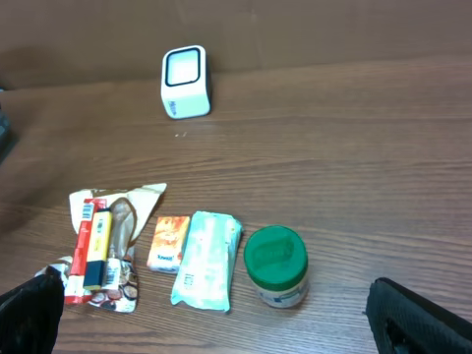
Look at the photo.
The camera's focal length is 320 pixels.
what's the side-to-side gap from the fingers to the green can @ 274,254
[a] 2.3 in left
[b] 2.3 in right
b

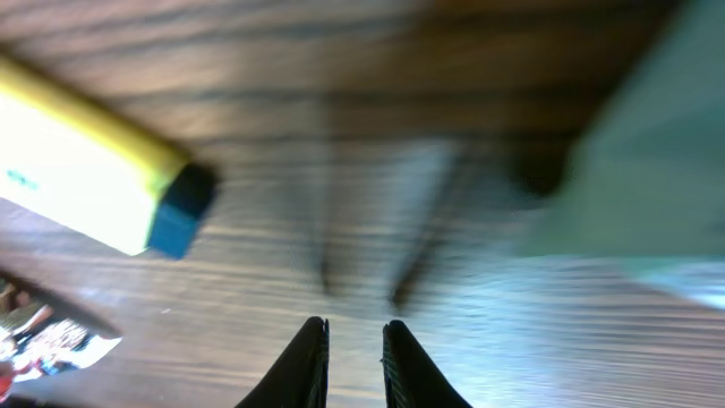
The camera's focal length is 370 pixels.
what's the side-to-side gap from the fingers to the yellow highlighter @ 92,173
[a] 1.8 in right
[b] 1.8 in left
b

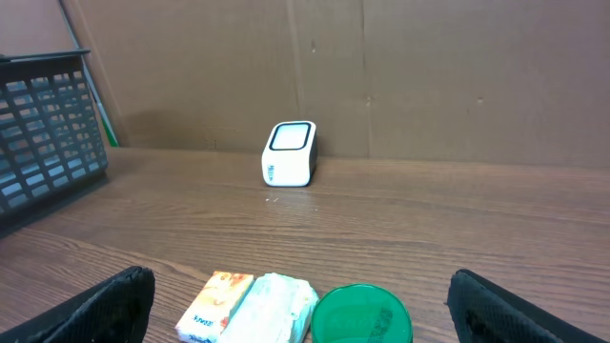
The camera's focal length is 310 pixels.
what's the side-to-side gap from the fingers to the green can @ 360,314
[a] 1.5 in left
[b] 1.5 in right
b

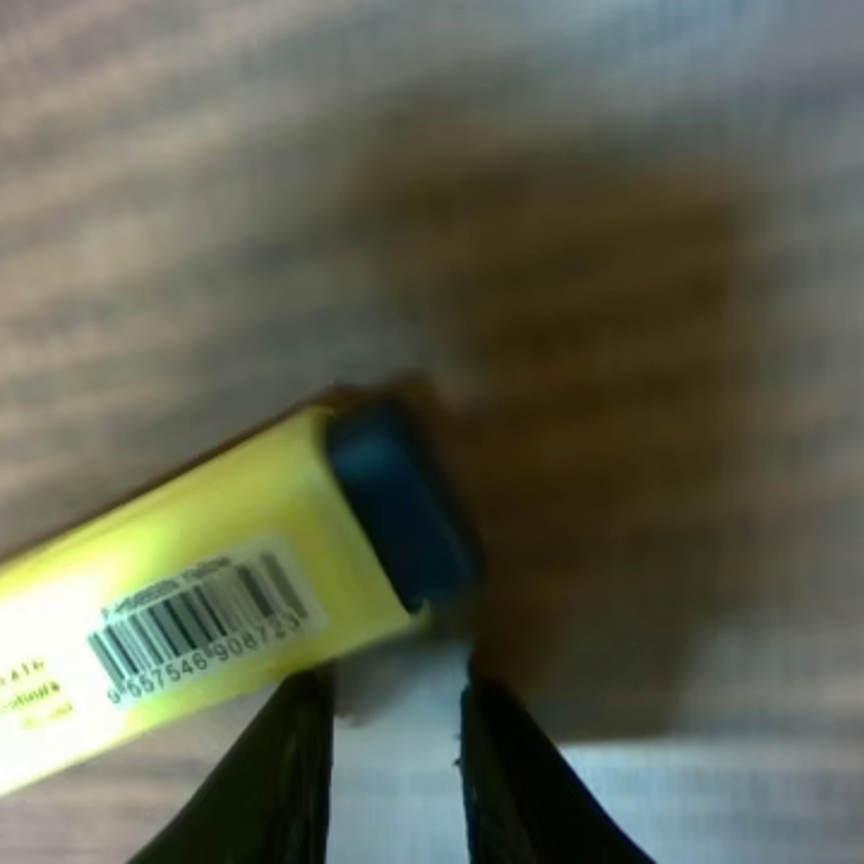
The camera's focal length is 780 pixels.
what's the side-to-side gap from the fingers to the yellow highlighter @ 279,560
0.5 in left

